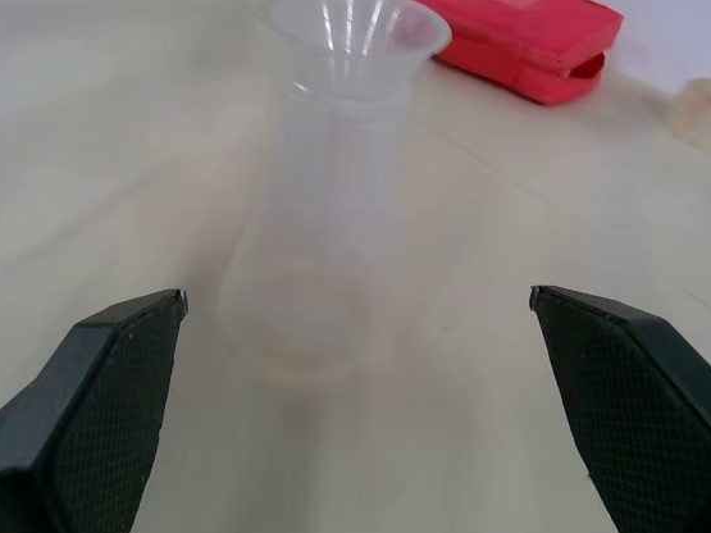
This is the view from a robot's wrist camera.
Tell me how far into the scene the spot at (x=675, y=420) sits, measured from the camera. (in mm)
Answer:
Maybe 64 mm.
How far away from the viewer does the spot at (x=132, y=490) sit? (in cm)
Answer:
Approximately 7.1 cm.
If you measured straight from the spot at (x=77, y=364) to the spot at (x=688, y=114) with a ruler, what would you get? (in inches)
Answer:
I'd say 27.2 in.
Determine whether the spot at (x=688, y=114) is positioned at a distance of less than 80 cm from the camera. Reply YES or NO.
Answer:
YES
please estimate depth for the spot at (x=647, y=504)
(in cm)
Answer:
The depth is 6.8 cm.
